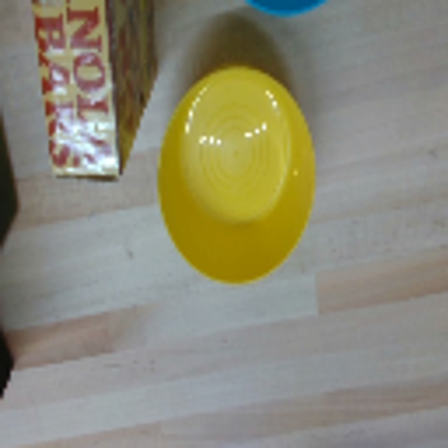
### Relative to the yellow bowl located at (239, 173), is the box located at (96, 89) closer to or farther from the camera?
closer

### Which way in the image, up or down, should the robot move the box located at (96, 89) to put it at the yellow bowl located at (239, 173)?
down

### Would the gripper, opening to 0.048 meters, be too small for the yellow bowl located at (239, 173)? Yes or no?
Yes

### The yellow bowl located at (239, 173) is the destination. Which way should the box located at (96, 89) be pushed: left or right?
right

